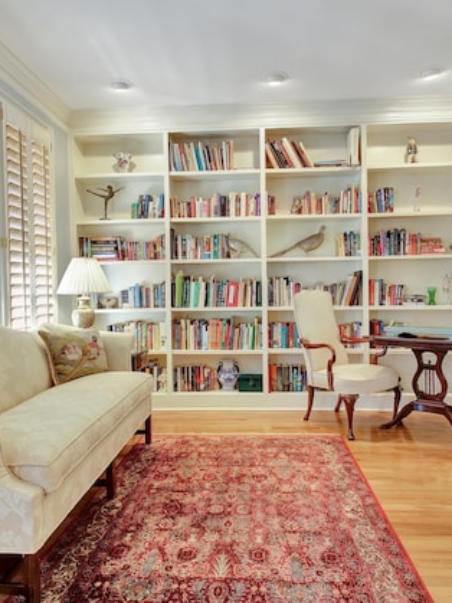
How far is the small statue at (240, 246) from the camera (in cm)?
443.0
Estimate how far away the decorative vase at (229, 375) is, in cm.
434.0
